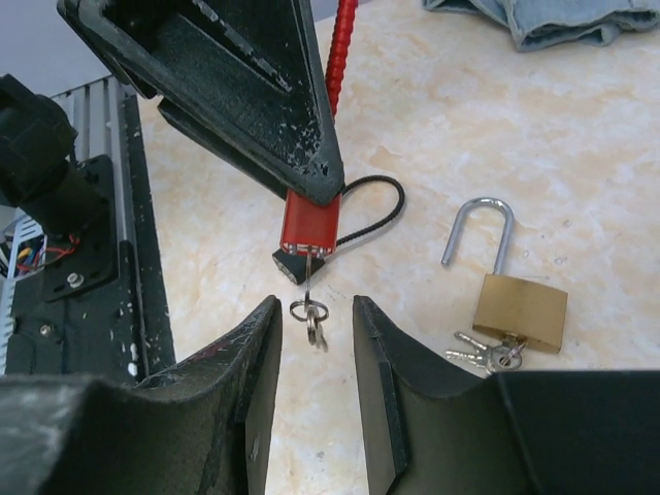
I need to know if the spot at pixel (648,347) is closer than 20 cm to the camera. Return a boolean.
False
